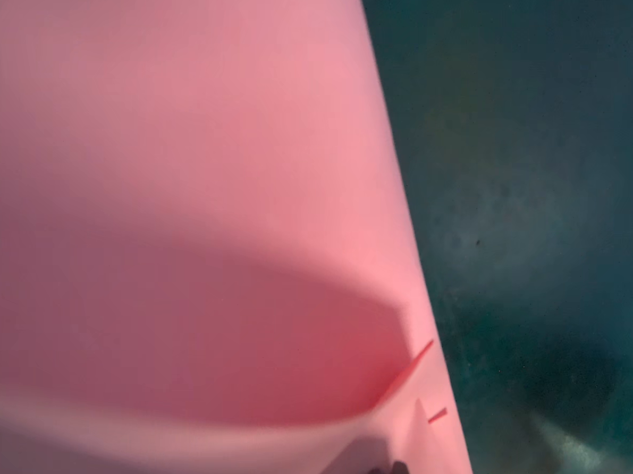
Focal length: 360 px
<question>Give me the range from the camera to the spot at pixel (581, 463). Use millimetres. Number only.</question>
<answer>140</answer>
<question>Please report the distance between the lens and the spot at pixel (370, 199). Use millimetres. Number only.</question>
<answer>74</answer>
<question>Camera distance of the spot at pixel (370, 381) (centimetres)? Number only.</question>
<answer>8.3</answer>
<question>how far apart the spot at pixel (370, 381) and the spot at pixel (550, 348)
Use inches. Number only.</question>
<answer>3.0</answer>
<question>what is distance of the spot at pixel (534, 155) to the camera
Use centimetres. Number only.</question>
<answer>9.1</answer>
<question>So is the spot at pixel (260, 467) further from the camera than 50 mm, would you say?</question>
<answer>Yes</answer>
